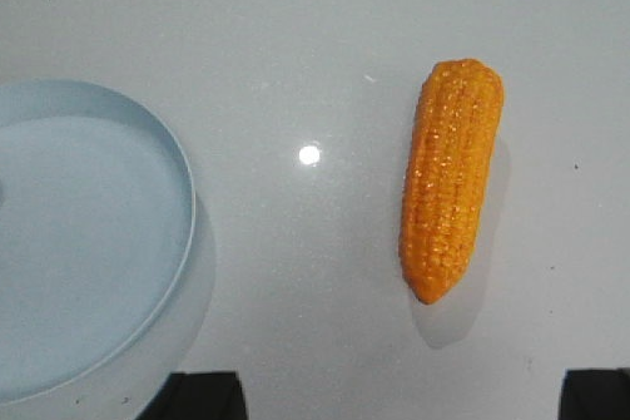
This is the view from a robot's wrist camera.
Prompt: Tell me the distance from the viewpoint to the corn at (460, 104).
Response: 32.3 centimetres.

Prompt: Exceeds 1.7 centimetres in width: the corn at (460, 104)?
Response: Yes.

